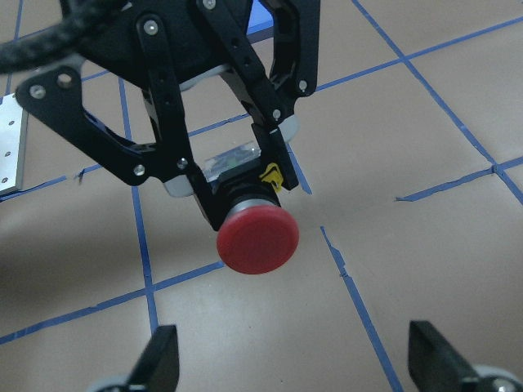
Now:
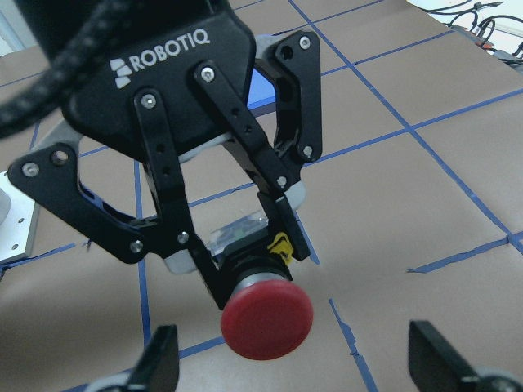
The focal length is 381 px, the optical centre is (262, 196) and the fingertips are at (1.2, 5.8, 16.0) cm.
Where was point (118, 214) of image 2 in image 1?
[119, 138]
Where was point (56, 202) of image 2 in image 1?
[63, 124]
